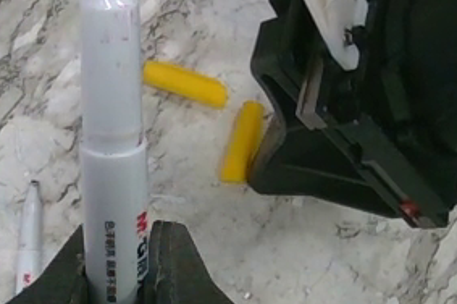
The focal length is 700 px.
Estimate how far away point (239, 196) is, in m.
0.33
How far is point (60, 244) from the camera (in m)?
0.31
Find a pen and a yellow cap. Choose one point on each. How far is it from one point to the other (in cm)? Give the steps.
Pen: at (112, 52), depth ≈ 9.3 cm
Yellow cap: at (244, 141), depth ≈ 33.2 cm
Gap across the image ≈ 4.6 cm
Depth gap = 33.2 - 9.3 = 23.9 cm
Straight-line distance = sqrt(gap across the image^2 + depth gap^2) = sqrt(4.6^2 + 23.9^2) = 24.3 cm
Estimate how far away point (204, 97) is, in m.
0.33
